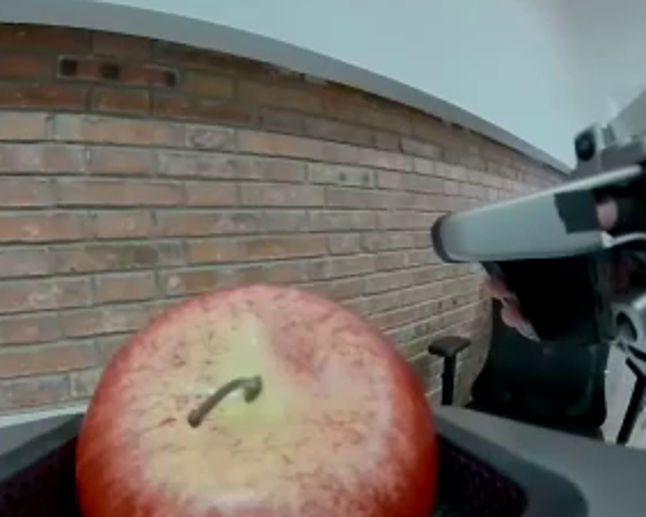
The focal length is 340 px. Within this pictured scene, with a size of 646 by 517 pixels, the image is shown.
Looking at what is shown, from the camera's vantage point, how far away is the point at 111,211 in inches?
20.63

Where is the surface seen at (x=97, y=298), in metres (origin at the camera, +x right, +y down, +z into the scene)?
(-0.386, 0.071, 0.514)

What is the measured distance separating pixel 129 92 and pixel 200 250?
1.079 ft

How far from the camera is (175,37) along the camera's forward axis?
0.520 meters

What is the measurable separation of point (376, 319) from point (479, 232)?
0.860 metres

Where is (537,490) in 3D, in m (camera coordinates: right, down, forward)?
(0.036, 0.037, 0.047)

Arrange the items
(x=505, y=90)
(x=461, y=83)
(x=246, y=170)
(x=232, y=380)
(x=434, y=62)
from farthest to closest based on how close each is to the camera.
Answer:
(x=505, y=90), (x=461, y=83), (x=434, y=62), (x=246, y=170), (x=232, y=380)

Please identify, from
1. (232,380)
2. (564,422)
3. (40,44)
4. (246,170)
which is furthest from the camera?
(564,422)

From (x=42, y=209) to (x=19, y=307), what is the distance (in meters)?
0.170

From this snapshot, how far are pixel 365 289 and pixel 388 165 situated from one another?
36.2 cm

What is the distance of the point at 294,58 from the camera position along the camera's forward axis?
0.650 m

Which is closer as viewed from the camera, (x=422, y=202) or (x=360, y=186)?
(x=360, y=186)

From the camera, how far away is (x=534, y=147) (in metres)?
1.522

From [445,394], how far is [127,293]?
103.2 cm

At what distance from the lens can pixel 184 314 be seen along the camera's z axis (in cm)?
7.1

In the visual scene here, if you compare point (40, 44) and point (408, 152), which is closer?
point (40, 44)

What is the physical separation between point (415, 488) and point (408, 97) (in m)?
0.997

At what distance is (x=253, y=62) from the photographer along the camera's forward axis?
0.687m

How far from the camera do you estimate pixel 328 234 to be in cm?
85.4

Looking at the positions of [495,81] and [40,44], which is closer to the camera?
[40,44]

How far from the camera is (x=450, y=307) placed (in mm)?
1276

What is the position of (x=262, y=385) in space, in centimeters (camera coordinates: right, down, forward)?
(-1.1, 2.3, 6.0)

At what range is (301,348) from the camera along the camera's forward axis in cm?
6.6
